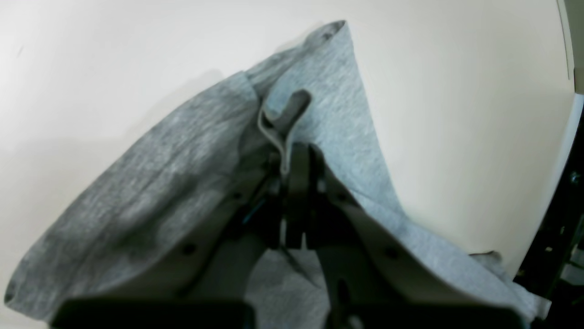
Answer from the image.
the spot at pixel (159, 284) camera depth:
54 millimeters
